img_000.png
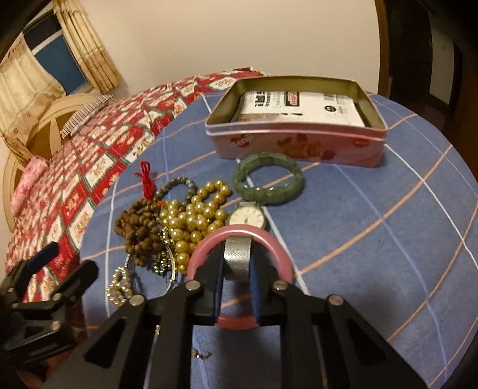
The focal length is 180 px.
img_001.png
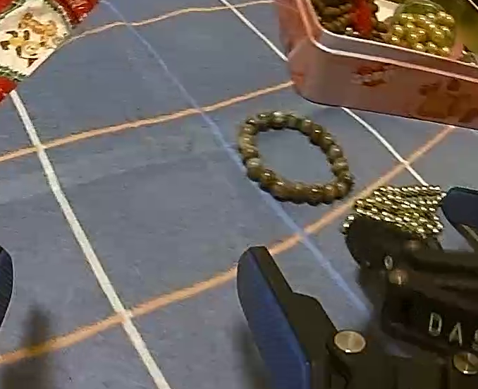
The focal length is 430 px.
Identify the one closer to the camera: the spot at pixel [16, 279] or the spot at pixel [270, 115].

spot at pixel [16, 279]

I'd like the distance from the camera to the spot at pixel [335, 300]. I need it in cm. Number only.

18.1

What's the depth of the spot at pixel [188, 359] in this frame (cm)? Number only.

14.5

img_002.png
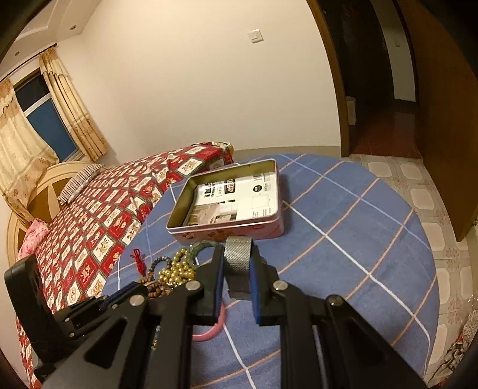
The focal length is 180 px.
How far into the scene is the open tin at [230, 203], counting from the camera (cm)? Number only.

36.7

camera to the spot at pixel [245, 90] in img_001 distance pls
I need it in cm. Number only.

25.7

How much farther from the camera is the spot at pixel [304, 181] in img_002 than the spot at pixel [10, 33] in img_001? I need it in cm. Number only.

6.8

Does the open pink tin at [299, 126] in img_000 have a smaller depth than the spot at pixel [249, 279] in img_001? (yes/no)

No.

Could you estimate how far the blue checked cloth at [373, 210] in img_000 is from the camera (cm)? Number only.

13.0

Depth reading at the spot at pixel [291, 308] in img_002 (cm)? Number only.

6.2

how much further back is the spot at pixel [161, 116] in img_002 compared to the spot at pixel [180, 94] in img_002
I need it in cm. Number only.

26.7

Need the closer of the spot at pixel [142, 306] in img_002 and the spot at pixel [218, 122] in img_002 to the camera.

spot at pixel [142, 306] in img_002

